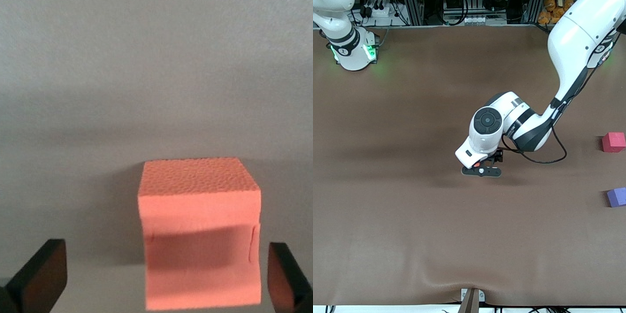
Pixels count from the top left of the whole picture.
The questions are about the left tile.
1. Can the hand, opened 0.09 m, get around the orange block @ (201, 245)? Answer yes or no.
yes
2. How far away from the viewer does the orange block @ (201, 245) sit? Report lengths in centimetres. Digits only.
16.3
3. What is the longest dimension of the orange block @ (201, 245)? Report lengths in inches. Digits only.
3.2
